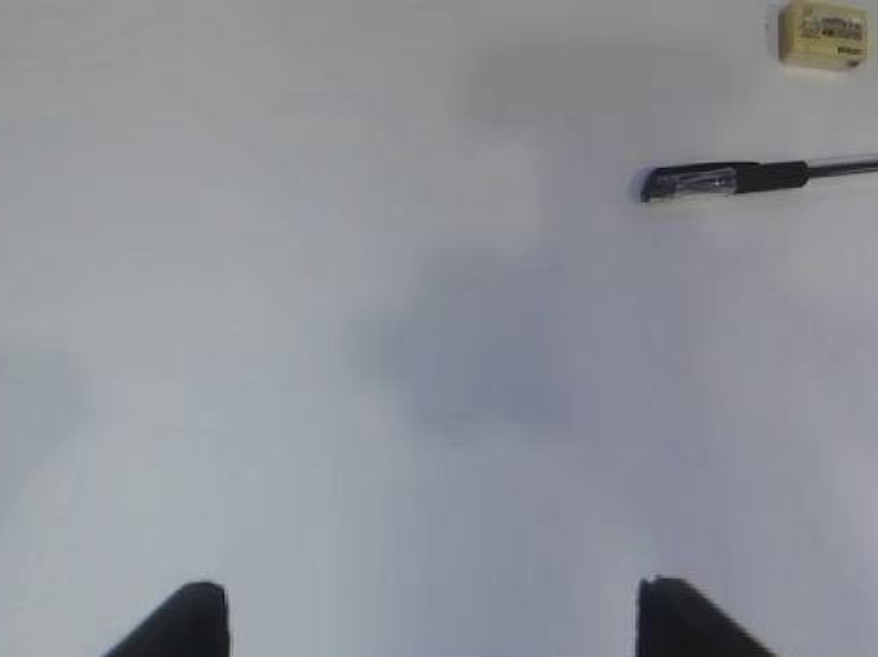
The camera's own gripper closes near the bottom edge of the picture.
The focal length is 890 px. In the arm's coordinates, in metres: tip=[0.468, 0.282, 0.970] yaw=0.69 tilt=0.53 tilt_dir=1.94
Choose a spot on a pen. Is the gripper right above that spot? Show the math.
Pen: at (720, 177)
Where the gripper would land: (321, 573)
Offset right in the image ≈ 0.149 m
Offset up in the image ≈ 0.153 m
Image right, in the arm's axes = (cos(yaw), sin(yaw)) = (cos(0.69), sin(0.69)) = (0.771, 0.637)
Image up, in the arm's axes = (-sin(yaw), cos(yaw)) = (-0.637, 0.771)
Move = offset right × image right + offset up × image up = 0.149 × (0.771, 0.637) + 0.153 × (-0.637, 0.771) = (0.017, 0.213) m
New position = tip + move = (0.468, 0.282) + (0.017, 0.213) = (0.485, 0.495) m
Length of the move = √(0.017² + 0.213²) = 0.214 m
Lined up (within 0.02 m)? 0.214 ≥ 0.02, so no
